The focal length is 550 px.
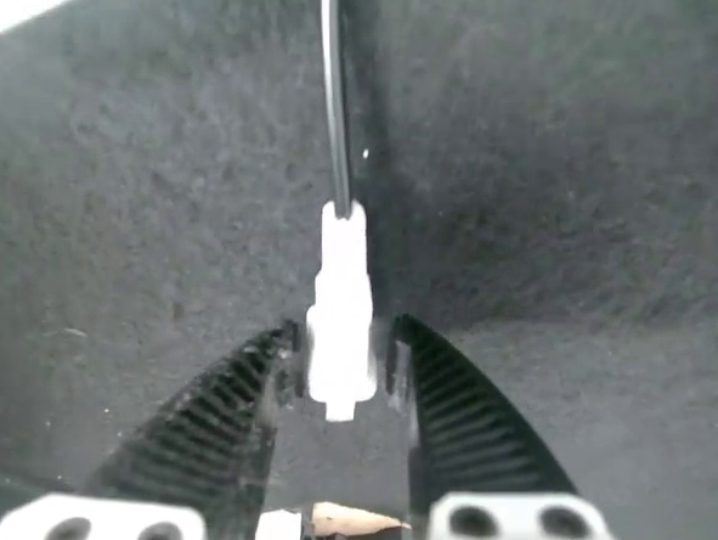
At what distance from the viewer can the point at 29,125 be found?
0.325 ft

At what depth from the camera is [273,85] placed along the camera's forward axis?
91mm

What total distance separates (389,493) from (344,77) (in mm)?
148

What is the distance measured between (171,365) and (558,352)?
9.9 cm

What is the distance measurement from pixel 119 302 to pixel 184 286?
1.8 centimetres

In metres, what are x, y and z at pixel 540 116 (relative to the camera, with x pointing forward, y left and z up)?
(0.093, -0.030, 0.026)

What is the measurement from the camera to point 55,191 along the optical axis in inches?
4.29

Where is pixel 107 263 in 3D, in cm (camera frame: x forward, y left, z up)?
(12.2, 5.6, 0.1)

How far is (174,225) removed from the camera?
0.113m

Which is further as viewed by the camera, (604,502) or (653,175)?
(604,502)

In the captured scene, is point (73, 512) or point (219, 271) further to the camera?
point (219, 271)

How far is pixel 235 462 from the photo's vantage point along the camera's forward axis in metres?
0.089

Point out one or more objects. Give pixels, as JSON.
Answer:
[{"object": "white two-prong plug", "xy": [341, 291]}]

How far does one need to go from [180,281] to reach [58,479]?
0.124 m

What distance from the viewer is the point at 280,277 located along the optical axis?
0.400 ft

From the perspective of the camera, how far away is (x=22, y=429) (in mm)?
175

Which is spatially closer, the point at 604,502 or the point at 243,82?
the point at 243,82

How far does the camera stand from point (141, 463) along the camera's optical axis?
8.7 centimetres
